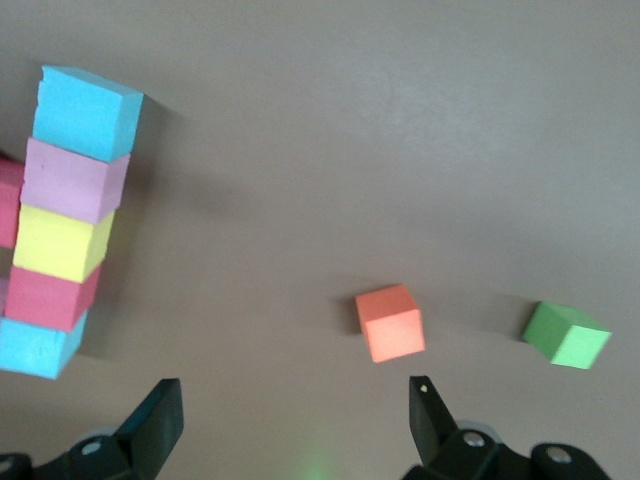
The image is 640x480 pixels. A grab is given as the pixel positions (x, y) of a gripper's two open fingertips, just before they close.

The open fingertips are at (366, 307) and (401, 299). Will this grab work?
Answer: No

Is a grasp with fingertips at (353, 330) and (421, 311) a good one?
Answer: Yes

